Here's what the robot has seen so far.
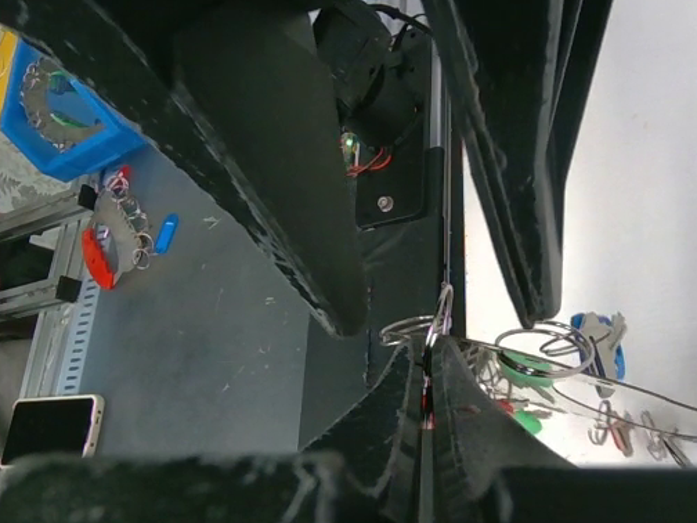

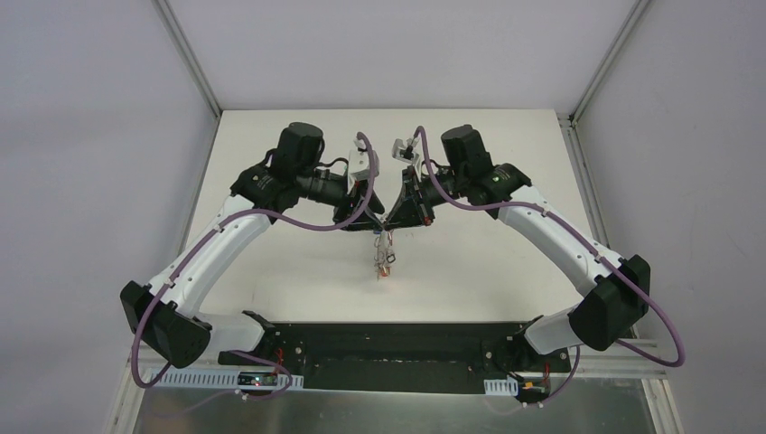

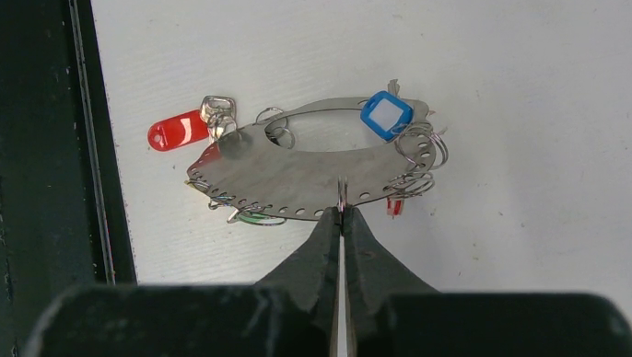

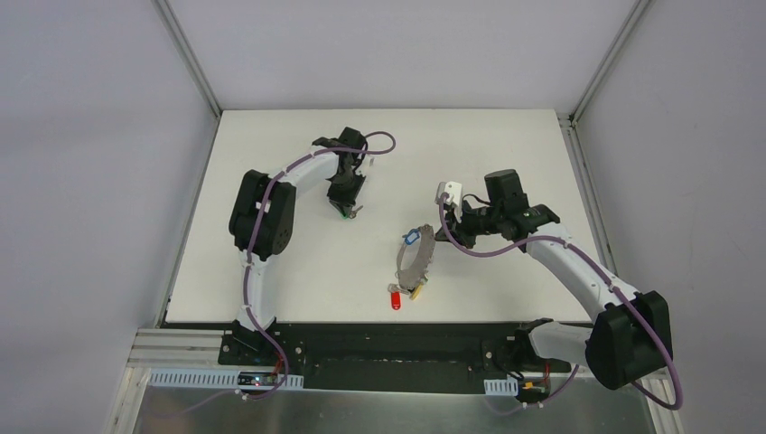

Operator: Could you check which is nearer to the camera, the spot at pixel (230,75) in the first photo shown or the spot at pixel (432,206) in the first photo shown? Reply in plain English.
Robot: The spot at pixel (230,75) in the first photo shown.
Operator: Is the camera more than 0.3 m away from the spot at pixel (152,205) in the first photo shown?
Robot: Yes
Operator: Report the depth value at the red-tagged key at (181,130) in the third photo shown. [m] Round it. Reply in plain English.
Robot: 0.30 m or so.
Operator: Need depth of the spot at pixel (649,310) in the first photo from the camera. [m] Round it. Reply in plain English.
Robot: Looks like 0.36 m.
